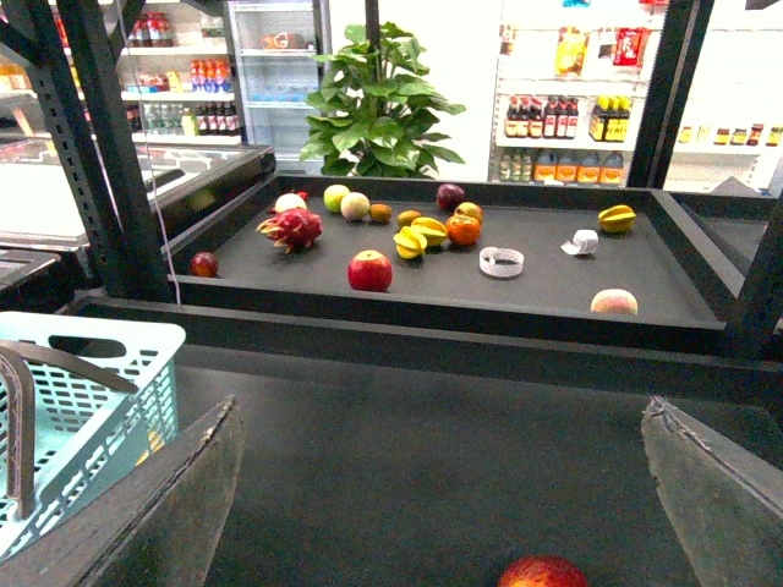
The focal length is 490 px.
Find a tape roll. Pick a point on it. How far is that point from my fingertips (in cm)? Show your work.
Where the fingertips would meet: pixel (430, 408), depth ≈ 10.0 cm
Tape roll: pixel (512, 259), depth ≈ 111.3 cm
Forward = object depth - fingertip depth = 111.3 - 10.0 = 101.3 cm
Right of the fingertips ≈ 26.6 cm
Down from the fingertips ≈ -11.3 cm
Distance = √(forward² + right² + down²) = √(101.3² + 26.6² + (-11.3)²) = 105.3 cm
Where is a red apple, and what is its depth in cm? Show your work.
Location: (368, 268)
Edge pixels: (348, 270), (392, 270)
Apparent span = 392 - 348 = 44 px
Physical span ≈ 9.0 cm
Distance from the camera = focal length · physical span / apparent span = 490 · 9.0 / 44 = 100.2 cm
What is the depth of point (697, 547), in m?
0.086
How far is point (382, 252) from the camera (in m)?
1.191
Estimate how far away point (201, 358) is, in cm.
84.2
